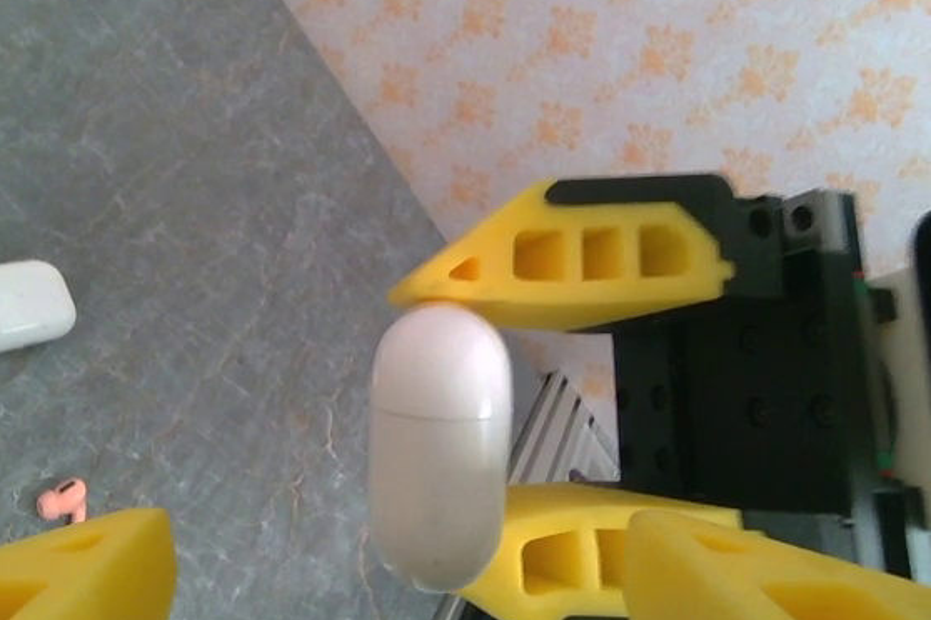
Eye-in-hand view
In reality, the case is 2.1 centimeters wide.
Measured end to end, the case is approximately 4.2 centimeters.
